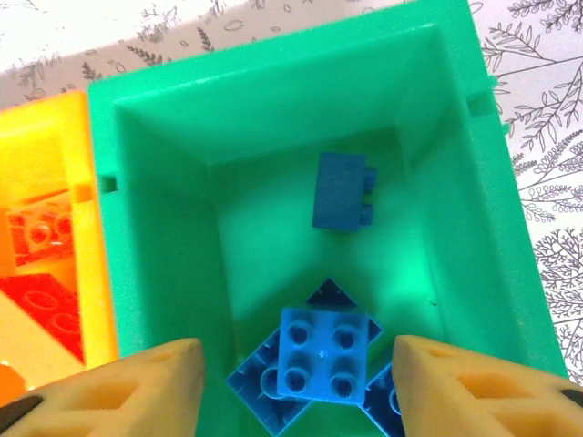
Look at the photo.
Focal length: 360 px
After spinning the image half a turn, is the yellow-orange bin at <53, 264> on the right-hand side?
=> yes
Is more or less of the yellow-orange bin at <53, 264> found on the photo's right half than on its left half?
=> less
